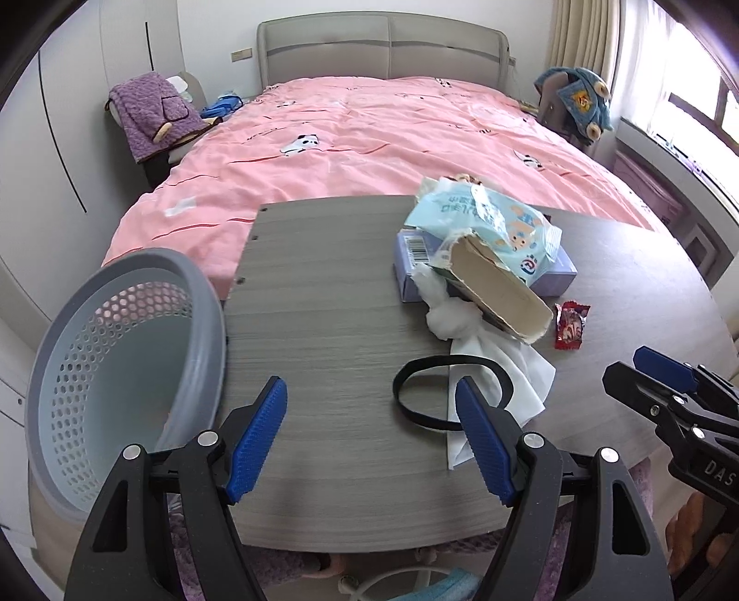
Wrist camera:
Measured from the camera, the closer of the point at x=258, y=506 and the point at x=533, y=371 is the point at x=258, y=506.
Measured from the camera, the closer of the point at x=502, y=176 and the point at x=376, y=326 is the point at x=376, y=326.
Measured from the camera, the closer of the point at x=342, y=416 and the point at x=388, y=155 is the point at x=342, y=416.
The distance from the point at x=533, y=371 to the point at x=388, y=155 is 50 cm.
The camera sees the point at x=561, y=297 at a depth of 21 cm.
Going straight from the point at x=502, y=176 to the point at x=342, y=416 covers 52 cm.
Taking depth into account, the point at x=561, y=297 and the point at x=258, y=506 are 28 cm apart.
